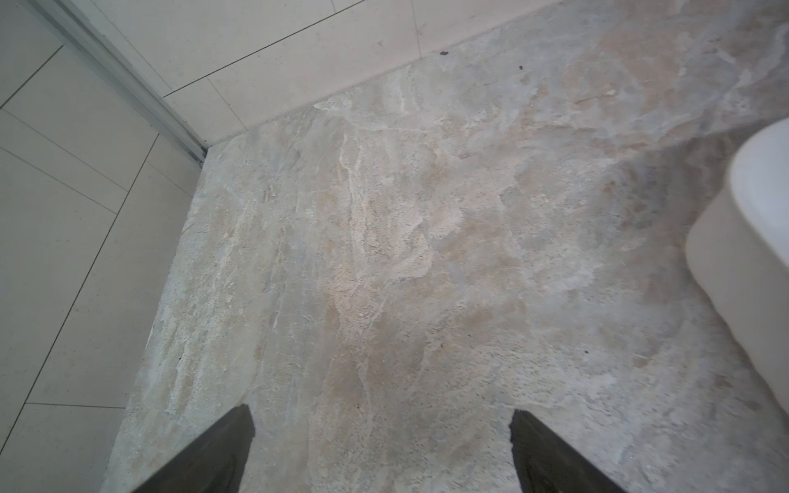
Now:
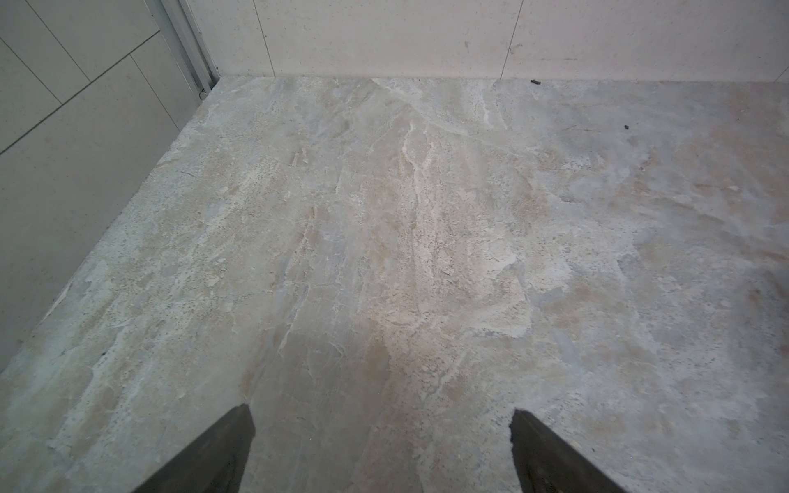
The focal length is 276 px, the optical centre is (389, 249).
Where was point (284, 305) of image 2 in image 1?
[272, 300]
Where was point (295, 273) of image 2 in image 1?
[276, 277]
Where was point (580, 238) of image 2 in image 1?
[471, 186]
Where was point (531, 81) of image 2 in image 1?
[441, 54]
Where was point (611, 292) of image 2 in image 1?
[492, 222]
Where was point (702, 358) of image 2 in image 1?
[557, 250]
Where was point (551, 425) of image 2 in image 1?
[442, 327]
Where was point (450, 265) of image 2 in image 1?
[376, 239]
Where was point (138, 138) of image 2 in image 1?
[166, 218]
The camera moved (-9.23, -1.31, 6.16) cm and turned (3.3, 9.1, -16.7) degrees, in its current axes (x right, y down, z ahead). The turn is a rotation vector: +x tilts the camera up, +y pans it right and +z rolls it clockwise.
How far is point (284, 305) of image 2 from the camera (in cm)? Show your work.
In image 1: (272, 300)
Lens distortion: small
With the camera's turn undone = (272, 300) rotated by (-3.3, -9.1, 16.7) degrees = (202, 275)
Shift in x = 202 − 284 = -82 px
Pixels from centre = 202 − 389 = -187 px
Depth = (focal length × move right − pixels from centre × move ahead) / shift = (276 × (-9.23) − (-187) × 6.16) / (-82) = (-2547.48 − (-1151.92)) / (-82) = -1395.56 / (-82) = 17.0 cm
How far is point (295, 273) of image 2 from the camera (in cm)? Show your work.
In image 1: (276, 277)
Lens distortion: small
With the camera's turn undone = (276, 277) rotated by (-3.3, -9.1, 16.7) degrees = (215, 253)
Shift in x = 215 − 295 = -80 px
Pixels from centre = 215 − 389 = -174 px
Depth = (focal length × move right − pixels from centre × move ahead) / shift = (276 × (-9.23) − (-174) × 6.16) / (-80) = (-2547.48 − (-1071.84)) / (-80) = -1475.64 / (-80) = 18.4 cm
